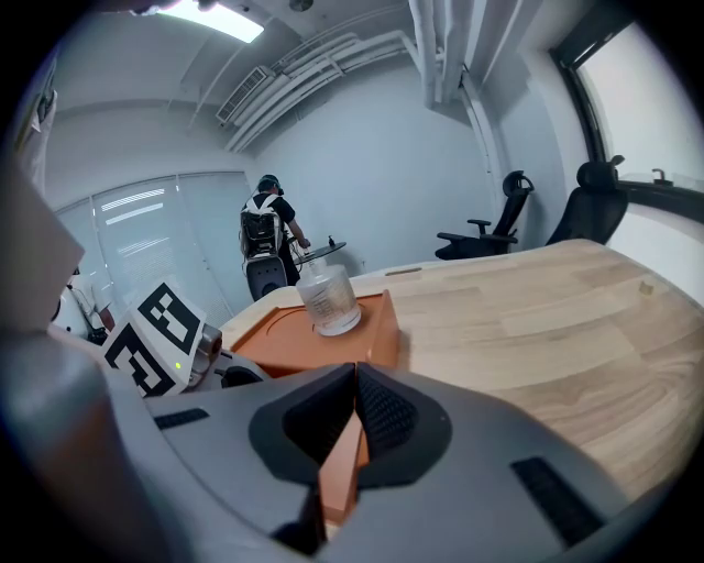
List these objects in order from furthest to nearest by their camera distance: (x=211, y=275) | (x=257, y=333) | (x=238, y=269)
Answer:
1. (x=238, y=269)
2. (x=211, y=275)
3. (x=257, y=333)

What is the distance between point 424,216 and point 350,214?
0.915 metres

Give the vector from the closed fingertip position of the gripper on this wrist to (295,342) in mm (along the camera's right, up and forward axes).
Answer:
(-76, -33, 110)

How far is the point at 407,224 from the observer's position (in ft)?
6.128

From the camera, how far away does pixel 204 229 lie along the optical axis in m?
1.624

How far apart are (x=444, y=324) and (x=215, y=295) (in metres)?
2.413

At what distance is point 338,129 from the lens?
1624mm

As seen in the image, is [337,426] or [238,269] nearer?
[337,426]

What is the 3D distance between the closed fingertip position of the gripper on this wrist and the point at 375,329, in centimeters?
7.1

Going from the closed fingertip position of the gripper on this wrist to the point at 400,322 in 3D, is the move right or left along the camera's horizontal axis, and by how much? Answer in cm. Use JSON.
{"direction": "right", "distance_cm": 9.2}

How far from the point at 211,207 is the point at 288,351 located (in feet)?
8.447

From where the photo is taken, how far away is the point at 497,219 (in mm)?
1153

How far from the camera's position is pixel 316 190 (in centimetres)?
207.2

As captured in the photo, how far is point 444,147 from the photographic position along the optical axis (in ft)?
4.420

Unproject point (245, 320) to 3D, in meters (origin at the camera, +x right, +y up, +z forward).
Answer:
(-0.409, -0.148, 0.551)

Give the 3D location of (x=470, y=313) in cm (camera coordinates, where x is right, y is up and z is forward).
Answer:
(19.7, -5.6, 24.8)

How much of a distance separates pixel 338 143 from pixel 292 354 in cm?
235.8

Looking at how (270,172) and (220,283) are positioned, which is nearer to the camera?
(220,283)

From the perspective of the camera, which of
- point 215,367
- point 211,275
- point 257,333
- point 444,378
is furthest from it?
point 211,275

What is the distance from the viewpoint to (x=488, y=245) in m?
1.052

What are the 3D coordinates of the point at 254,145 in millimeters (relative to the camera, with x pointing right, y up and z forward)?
(-1653, 2242, 2040)

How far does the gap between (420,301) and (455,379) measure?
0.628 ft

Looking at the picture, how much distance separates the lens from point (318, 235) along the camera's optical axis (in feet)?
7.721

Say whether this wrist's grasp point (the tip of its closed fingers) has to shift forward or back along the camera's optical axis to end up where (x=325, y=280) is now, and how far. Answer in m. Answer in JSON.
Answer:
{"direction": "forward", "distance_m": 0.080}

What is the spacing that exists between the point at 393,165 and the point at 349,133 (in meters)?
0.690

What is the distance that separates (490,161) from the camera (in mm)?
968

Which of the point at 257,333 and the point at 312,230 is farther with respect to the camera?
the point at 312,230
